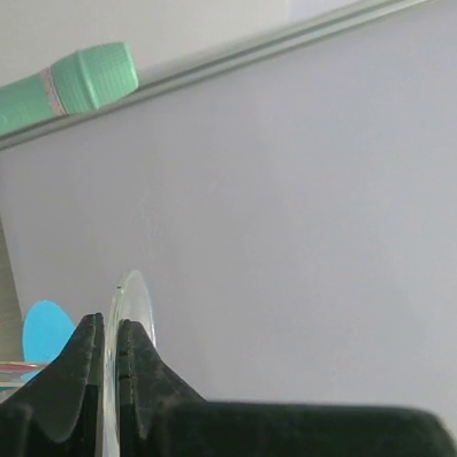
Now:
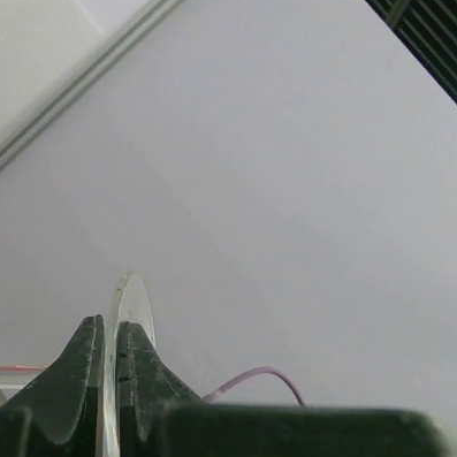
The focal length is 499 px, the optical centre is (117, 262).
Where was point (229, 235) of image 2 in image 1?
[318, 273]
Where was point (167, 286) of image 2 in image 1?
[233, 295]
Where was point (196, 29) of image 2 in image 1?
[378, 55]
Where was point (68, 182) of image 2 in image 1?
[178, 152]
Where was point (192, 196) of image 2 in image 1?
[298, 220]
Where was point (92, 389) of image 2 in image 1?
on the gripper
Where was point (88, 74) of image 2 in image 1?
[248, 53]
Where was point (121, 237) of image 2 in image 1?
[208, 229]
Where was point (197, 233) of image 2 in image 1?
[286, 257]
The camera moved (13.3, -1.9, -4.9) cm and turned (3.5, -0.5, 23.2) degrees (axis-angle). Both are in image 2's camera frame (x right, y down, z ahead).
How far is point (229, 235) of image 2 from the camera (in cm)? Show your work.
Same point in image 1: (318, 273)
Lens distortion: small
Corrected for the turn = (318, 273) rotated by (-3.5, 0.5, -23.2) degrees = (317, 222)
Shift in x = 317 - 229 = 88 px
Pixels from centre = 317 - 117 = 200 px
Depth = (focal length * move right - pixels from centre * move ahead) / shift = (499 * 13.3 - 200 * (-4.9)) / 88 = (6636.7 - (-980)) / 88 = 7616.7 / 88 = 86.6 cm
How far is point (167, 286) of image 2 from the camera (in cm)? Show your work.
Same point in image 1: (233, 295)
Lens distortion: small
Corrected for the turn = (233, 295) rotated by (-3.5, 0.5, -23.2) degrees = (248, 275)
Shift in x = 248 - 167 = 81 px
Pixels from centre = 248 - 117 = 131 px
Depth = (focal length * move right - pixels from centre * move ahead) / shift = (499 * 13.3 - 131 * (-4.9)) / 81 = (6636.7 - (-641.9)) / 81 = 7278.6 / 81 = 89.9 cm
